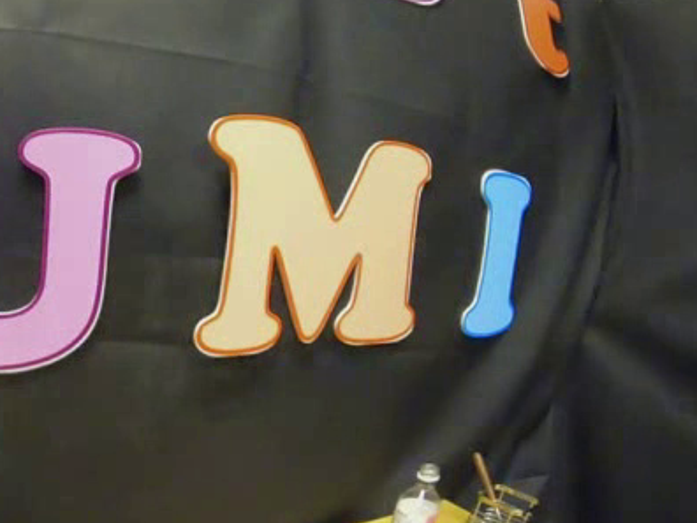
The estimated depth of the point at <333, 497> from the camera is 30 inches.
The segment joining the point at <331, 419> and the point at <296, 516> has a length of 7 inches.
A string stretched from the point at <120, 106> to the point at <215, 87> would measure 5 inches.
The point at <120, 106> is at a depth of 22 inches.
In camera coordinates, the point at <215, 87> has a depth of 24 inches.
